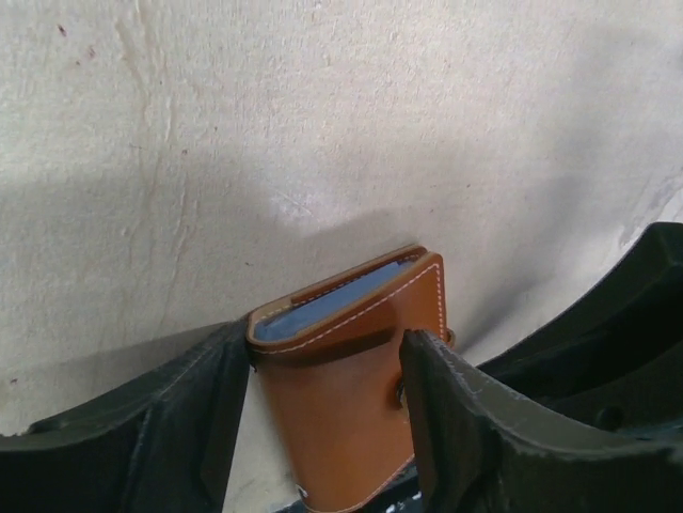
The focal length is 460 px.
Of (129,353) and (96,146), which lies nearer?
(96,146)

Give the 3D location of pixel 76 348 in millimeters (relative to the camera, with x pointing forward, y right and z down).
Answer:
(127, -74, 26)

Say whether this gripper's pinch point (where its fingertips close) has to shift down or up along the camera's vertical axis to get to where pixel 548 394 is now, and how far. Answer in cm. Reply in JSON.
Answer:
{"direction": "down", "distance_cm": 3.0}

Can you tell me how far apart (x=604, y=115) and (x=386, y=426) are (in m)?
0.177

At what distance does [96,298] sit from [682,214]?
35.6 cm

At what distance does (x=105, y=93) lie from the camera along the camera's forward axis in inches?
4.27

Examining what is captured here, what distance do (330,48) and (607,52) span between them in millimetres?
142

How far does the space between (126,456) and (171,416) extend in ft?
0.055

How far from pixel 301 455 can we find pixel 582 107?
0.191 m

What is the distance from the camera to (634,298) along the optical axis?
149 mm

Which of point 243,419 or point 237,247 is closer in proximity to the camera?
point 237,247

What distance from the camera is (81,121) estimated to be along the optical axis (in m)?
0.108

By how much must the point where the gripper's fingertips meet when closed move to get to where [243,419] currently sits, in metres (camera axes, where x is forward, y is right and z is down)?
(0.022, -0.031, 0.035)

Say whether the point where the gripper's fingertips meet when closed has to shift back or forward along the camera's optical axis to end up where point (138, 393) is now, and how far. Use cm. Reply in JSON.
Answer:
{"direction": "back", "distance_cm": 6.1}

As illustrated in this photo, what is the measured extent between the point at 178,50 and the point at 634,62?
0.210 meters

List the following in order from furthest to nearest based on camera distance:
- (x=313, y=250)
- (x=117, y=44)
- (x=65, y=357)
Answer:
(x=313, y=250) > (x=65, y=357) > (x=117, y=44)

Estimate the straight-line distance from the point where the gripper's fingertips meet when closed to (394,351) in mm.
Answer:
28

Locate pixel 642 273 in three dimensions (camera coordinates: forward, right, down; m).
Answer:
(0.149, 0.100, 0.006)

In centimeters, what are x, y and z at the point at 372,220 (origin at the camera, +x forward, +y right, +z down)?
(16.6, 1.1, -1.3)

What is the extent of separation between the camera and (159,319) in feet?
0.451

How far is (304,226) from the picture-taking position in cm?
15.2

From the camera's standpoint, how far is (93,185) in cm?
11.5

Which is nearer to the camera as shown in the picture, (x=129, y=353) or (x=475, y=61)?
(x=129, y=353)

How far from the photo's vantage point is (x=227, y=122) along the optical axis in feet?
0.413

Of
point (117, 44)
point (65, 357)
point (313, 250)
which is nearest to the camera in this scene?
point (117, 44)

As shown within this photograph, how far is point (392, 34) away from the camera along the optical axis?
0.465ft

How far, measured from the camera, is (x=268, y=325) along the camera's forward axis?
146 millimetres
